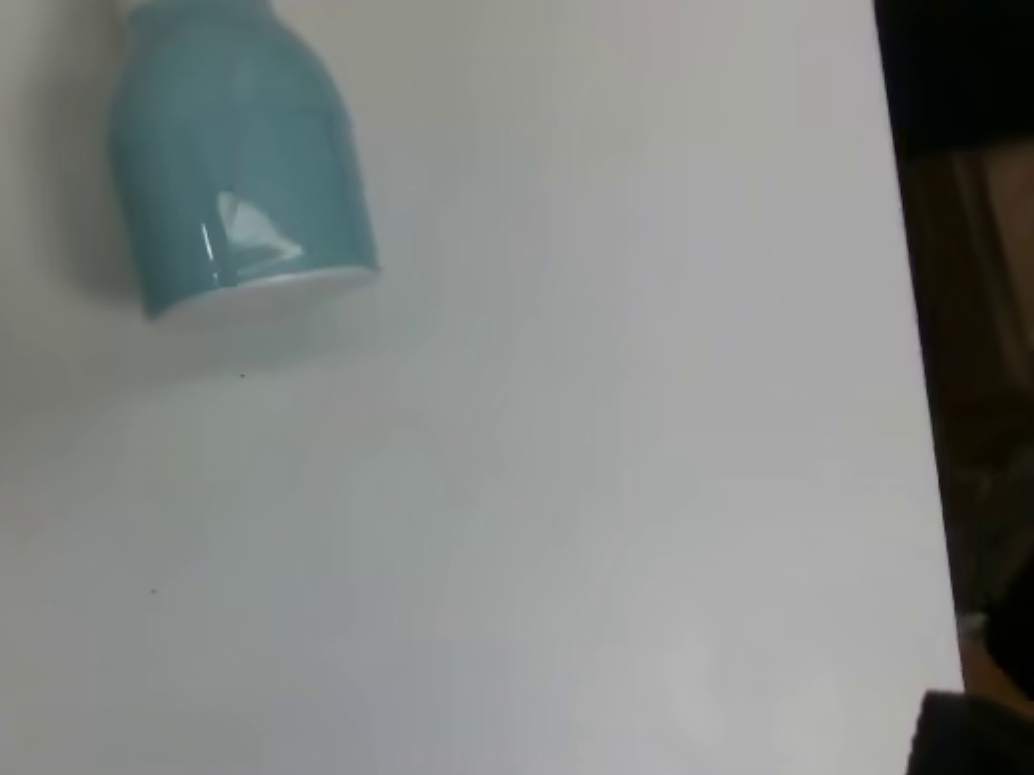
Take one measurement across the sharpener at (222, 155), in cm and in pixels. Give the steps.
Physical size ~ 6.1 cm
Edge pixels: (113, 178), (351, 128)
Size in the image = sqrt((351 - 113)**2 + (178 - 128)**2) = 243 px
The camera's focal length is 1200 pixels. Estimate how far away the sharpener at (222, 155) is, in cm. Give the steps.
Depth = focal length * physical size / size in the image = 1200 * 6.1 / 243 = 30.1 cm
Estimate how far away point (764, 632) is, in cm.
38.5
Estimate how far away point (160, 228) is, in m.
0.289
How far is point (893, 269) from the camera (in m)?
0.387
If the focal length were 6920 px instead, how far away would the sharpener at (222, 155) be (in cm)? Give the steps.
Depth = focal length * physical size / size in the image = 6920 * 6.1 / 243 = 173.7 cm
